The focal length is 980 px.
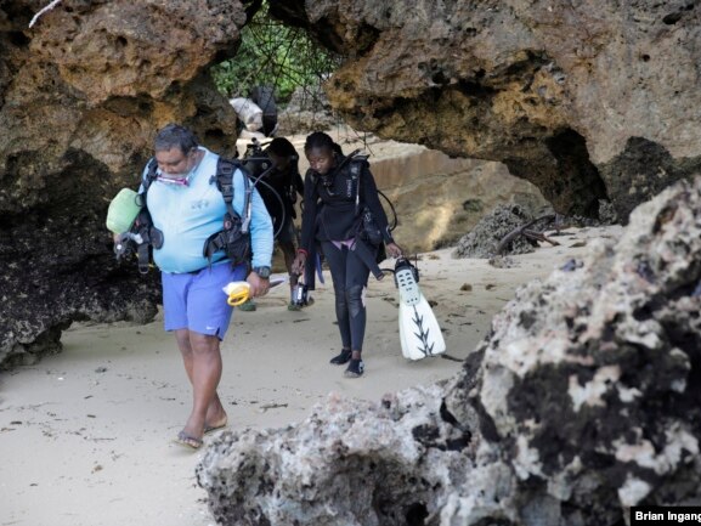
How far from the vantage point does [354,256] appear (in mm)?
6539

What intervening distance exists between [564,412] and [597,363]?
169mm

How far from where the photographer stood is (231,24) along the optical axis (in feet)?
18.6

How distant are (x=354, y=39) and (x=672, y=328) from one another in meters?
3.82

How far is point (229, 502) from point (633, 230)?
1.82 m

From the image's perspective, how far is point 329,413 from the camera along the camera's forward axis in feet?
12.0

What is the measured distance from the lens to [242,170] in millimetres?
5185

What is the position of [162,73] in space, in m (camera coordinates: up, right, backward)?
(1.13, -1.12, -5.81)

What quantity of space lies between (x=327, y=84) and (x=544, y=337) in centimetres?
397

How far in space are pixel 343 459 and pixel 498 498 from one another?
740 millimetres

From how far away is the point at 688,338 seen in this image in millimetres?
2828

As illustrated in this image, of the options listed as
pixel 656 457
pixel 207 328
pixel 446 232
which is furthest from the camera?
pixel 446 232

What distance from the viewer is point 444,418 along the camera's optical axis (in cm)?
357

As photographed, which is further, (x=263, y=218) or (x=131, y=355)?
(x=131, y=355)

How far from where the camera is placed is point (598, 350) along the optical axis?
2.82 m

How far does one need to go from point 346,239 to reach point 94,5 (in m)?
2.17

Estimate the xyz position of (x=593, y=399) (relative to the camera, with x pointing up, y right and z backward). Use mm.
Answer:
(-384, 686, -2767)

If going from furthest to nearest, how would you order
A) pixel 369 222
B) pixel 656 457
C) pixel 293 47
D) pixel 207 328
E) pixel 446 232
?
pixel 446 232 → pixel 293 47 → pixel 369 222 → pixel 207 328 → pixel 656 457

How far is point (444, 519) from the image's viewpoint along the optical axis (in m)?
3.01

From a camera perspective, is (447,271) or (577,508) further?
(447,271)

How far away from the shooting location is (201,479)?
3.81 m

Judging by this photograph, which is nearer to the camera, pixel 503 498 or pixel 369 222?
pixel 503 498

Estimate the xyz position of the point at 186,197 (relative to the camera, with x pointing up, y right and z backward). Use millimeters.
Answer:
(342, -856, -5106)
